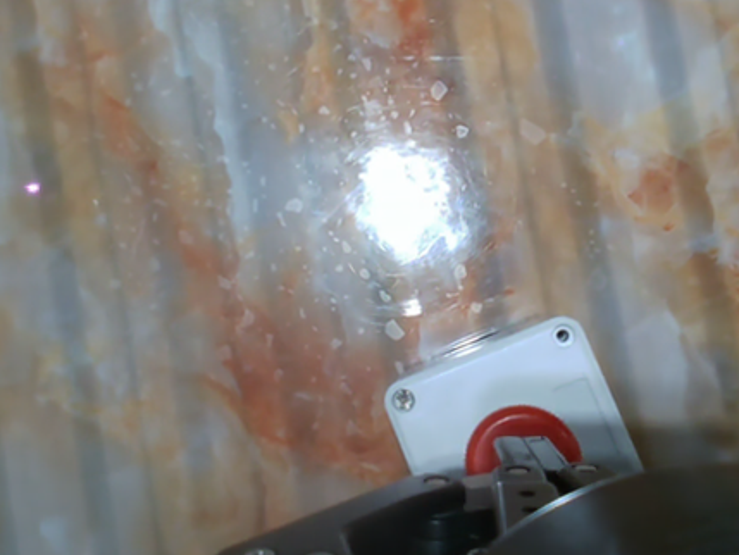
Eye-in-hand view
distance camera to the spot at x=119, y=350 = 34 cm
range to the spot at x=584, y=90 = 33 cm
depth to the spot at x=553, y=150 = 33 cm
the spot at x=688, y=87 observed depth = 33 cm
camera-to-spot at x=255, y=121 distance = 34 cm
